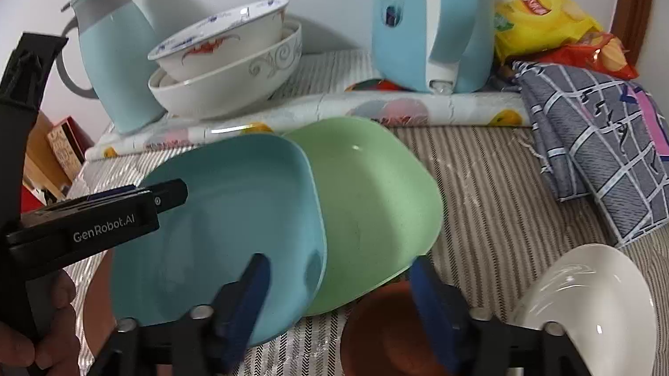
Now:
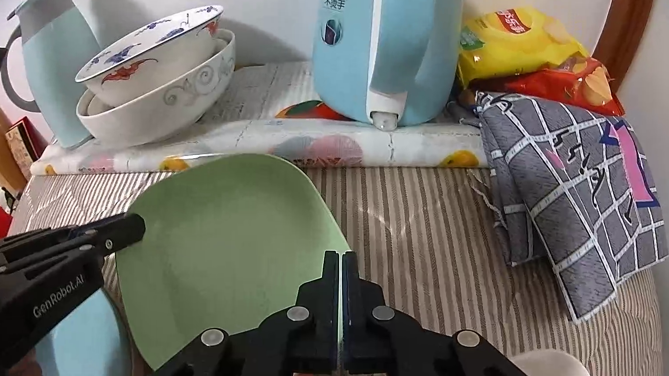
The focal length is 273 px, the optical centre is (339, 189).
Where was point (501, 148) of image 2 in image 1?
[539, 103]
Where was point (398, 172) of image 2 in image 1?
[457, 130]
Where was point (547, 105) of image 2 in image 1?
[572, 70]
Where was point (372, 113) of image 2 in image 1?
[431, 82]
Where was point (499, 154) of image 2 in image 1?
[538, 108]
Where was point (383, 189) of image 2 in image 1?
[447, 143]
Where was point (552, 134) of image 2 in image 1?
[579, 92]
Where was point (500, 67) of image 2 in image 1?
[530, 44]
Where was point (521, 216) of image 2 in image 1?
[562, 158]
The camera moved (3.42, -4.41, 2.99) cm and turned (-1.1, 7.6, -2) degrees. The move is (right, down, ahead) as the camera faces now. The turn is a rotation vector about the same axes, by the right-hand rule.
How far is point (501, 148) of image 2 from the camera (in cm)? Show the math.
In image 1: (539, 103)
Lens distortion: too large to triangulate
Depth by eye ≈ 17.6 cm
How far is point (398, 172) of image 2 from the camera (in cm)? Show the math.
In image 1: (457, 130)
Lens distortion: too large to triangulate
Depth by eye ≈ 22.4 cm
